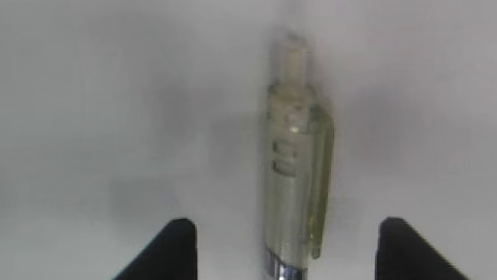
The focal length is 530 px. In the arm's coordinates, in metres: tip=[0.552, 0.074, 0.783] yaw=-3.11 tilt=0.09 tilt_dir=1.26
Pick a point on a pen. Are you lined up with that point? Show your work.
Pen: pixel (292, 234)
Going straight down, the gripper lands at: (287, 235)
Error right in the image ≈ 0.001 m
Error up in the image ≈ 0.000 m
Image right, in the arm's axes = (cos(yaw), sin(yaw)) = (cos(-3.11), sin(-3.11)) = (-1.000, -0.032)
Image up, in the arm's axes = (-sin(yaw), cos(yaw)) = (0.032, -1.000)
Move = error right × image right + error up × image up = 0.001 × (-1.000, -0.032) + 0.000 × (0.032, -1.000) = (-0.001, 0.000) m
Target = tip + move = (0.552, 0.074) + (-0.001, 0.000) = (0.551, 0.074) m
Length of the move = √((-0.001)² + 0.000²) = 0.001 m
Lined up (within 0.02 m)? 0.001 < 0.02, so yes
